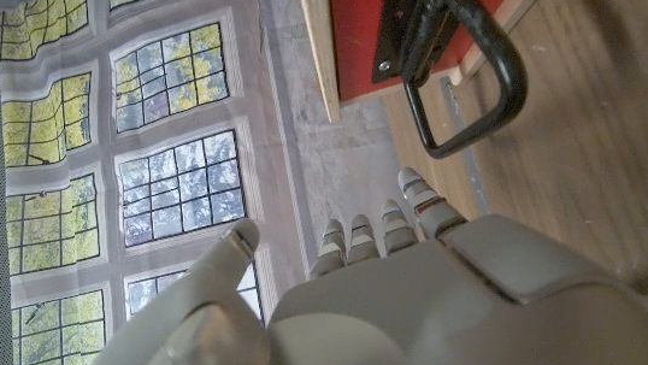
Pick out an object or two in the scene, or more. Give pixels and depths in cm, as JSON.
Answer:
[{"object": "black loop handle", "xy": [475, 86], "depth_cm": 20.1}]

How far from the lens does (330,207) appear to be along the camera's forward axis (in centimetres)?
48.4

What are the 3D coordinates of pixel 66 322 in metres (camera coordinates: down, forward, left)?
(0.267, 0.541, 0.534)

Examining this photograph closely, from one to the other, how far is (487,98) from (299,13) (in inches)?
19.13

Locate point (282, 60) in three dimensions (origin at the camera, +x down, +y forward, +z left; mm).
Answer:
(-221, 545, 83)

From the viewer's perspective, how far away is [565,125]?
0.13 m

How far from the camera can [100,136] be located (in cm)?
57.7

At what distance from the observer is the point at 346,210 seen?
0.48m

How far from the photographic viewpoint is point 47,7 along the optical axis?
0.70 m

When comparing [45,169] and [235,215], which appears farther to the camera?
[45,169]

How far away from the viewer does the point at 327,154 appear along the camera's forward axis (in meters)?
0.51

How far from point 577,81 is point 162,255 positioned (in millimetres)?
591

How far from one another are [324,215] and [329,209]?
0.044 ft

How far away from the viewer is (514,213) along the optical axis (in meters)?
0.18

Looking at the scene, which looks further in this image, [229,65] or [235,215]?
[229,65]

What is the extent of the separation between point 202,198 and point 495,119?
0.50 m

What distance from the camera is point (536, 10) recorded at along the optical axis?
13.4cm

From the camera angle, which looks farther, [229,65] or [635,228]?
[229,65]
